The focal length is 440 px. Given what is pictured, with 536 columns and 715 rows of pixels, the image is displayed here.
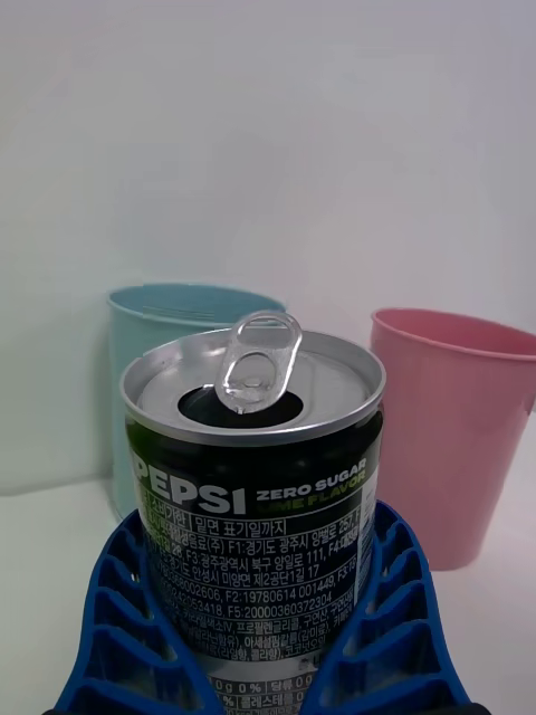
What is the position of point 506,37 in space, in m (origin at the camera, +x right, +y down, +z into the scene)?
(0.313, -0.420, 0.567)

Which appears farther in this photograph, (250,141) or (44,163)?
(250,141)

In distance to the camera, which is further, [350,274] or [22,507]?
[350,274]

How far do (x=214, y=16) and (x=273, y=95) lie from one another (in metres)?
0.086

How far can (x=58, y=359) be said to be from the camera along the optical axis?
17.39 inches

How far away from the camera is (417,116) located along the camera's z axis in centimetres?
54.4

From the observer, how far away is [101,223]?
0.416m

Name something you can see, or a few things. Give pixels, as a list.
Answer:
- can (257, 503)
- light blue bin (168, 317)

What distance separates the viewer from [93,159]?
0.395m

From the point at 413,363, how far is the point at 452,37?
0.436 meters

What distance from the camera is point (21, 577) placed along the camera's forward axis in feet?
1.207

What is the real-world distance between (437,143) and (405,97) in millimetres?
79

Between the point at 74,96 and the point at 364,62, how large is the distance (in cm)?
31.6

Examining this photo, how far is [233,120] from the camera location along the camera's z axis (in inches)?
17.36

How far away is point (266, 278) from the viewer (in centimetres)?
52.4

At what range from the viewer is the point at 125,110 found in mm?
393

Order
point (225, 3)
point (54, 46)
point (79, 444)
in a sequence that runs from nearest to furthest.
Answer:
point (54, 46)
point (225, 3)
point (79, 444)

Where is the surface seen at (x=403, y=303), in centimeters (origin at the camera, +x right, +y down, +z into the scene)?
(20.3, -8.3, 64.8)
